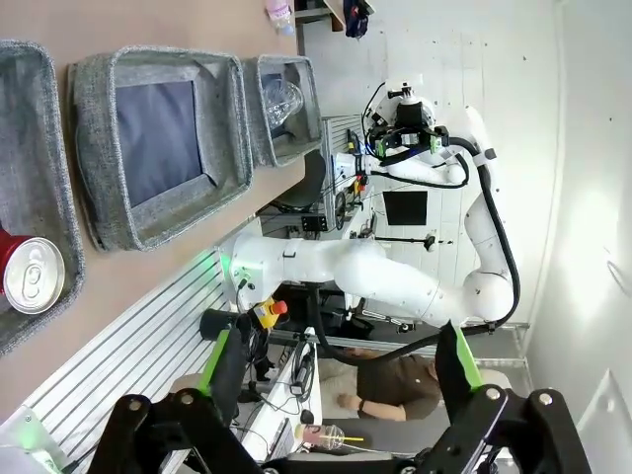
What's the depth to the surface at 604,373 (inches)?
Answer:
68.8 inches
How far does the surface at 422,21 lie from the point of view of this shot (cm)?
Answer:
272.9 centimetres
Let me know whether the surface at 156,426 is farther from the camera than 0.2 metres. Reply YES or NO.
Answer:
NO
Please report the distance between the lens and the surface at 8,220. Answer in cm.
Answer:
24.3 centimetres
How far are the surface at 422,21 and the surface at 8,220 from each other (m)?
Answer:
3.411 metres
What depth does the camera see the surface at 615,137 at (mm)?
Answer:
1750 millimetres
